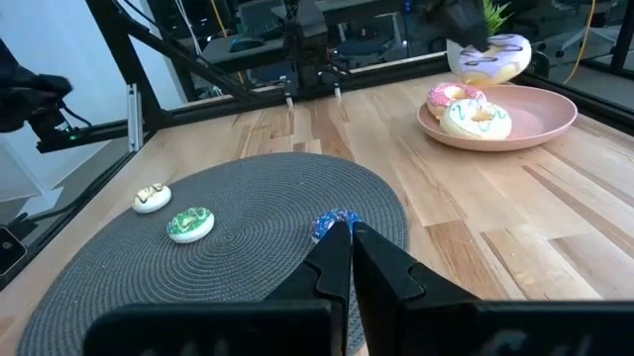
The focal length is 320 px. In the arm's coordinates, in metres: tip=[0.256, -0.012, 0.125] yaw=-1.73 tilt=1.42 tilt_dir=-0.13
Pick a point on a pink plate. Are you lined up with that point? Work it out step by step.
Pink plate: pixel (540, 119)
Where the gripper would land if lowered straight down: below the image
Gap right in the image ≈ 0.265 m
Gap up in the image ≈ 0.334 m
Image right, in the arm's axes = (cos(yaw), sin(yaw)) = (cos(-1.73), sin(-1.73)) = (-0.159, -0.987)
Image up, in the arm's axes = (-sin(yaw), cos(yaw)) = (0.987, -0.159)
Move = gap right × image right + gap up × image up = 0.265 × (-0.159, -0.987) + 0.334 × (0.987, -0.159) = (0.288, -0.315) m
Target = tip + move = (0.256, -0.012) + (0.288, -0.315) = (0.544, -0.327) m
Length of the move = √(0.288² + (-0.315)²) = 0.427 m
Lined up (within 0.02 m)? 0.427 ≥ 0.02, so no
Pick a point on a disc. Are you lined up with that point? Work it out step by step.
Disc: pixel (219, 267)
Where the gripper would land if lowered straight down: below the image
Gap right in the image ≈ -0.141 m
Gap up in the image ≈ 0.145 m
Image right, in the arm's axes = (cos(yaw), sin(yaw)) = (cos(-1.73), sin(-1.73)) = (-0.159, -0.987)
Image up, in the arm's axes = (-sin(yaw), cos(yaw)) = (0.987, -0.159)
Move = gap right × image right + gap up × image up = -0.141 × (-0.159, -0.987) + 0.145 × (0.987, -0.159) = (0.166, 0.116) m
Target = tip + move = (0.256, -0.012) + (0.166, 0.116) = (0.422, 0.104) m
Length of the move = √(0.166² + 0.116²) = 0.203 m
Lined up (within 0.02 m)? 0.203 ≥ 0.02, so no
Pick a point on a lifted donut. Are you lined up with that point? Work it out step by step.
Lifted donut: pixel (492, 57)
Where the gripper would land if lowered straight down: below the image
Gap right in the image ≈ 0.193 m
Gap up in the image ≈ 0.325 m
Image right, in the arm's axes = (cos(yaw), sin(yaw)) = (cos(-1.73), sin(-1.73)) = (-0.159, -0.987)
Image up, in the arm's axes = (-sin(yaw), cos(yaw)) = (0.987, -0.159)
Move = gap right × image right + gap up × image up = 0.193 × (-0.159, -0.987) + 0.325 × (0.987, -0.159) = (0.290, -0.242) m
Target = tip + move = (0.256, -0.012) + (0.290, -0.242) = (0.546, -0.254) m
Length of the move = √(0.290² + (-0.242)²) = 0.378 m
Lined up (within 0.02 m)? 0.378 ≥ 0.02, so no
